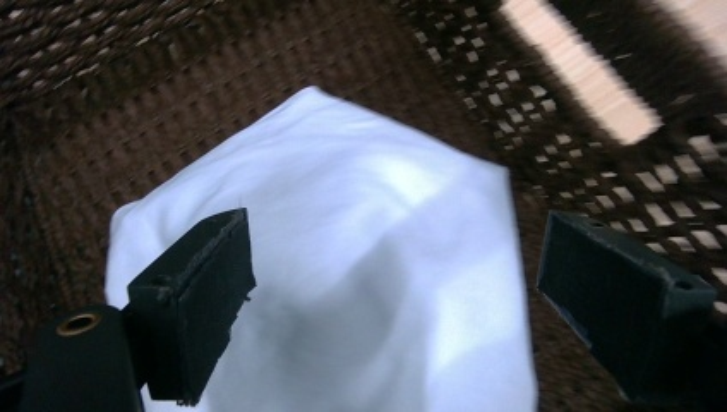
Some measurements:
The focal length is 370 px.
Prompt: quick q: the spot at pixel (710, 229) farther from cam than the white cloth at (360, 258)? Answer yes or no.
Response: No

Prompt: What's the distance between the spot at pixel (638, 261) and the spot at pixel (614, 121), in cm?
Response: Close to 20.0cm.

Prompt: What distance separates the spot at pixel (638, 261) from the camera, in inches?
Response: It's roughly 2.7in from the lens.

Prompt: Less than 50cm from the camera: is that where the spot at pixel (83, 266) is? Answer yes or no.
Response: Yes

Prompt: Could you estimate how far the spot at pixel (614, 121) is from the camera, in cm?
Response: Estimated at 22.8cm.

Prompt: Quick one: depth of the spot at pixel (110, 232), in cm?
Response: Somewhere near 20.6cm.

